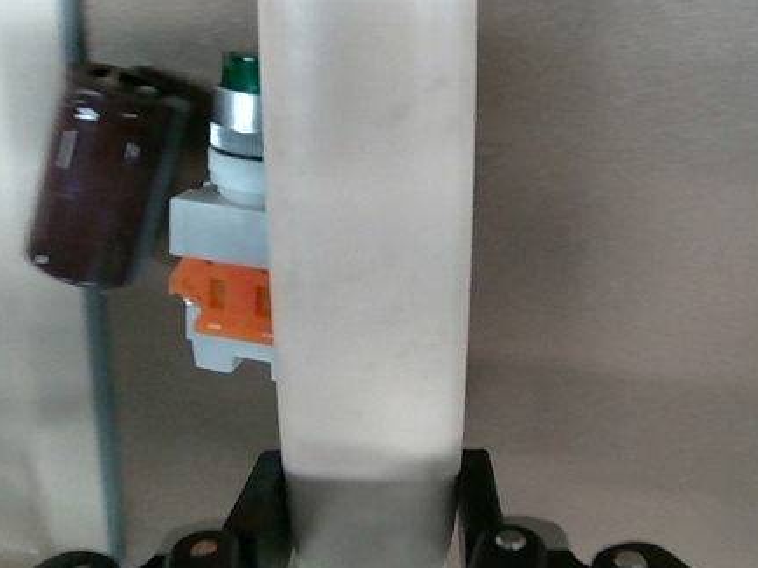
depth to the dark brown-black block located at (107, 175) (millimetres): 154
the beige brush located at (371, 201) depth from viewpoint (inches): 4.7
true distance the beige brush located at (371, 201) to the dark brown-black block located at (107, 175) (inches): 2.8
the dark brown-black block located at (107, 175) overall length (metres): 0.053
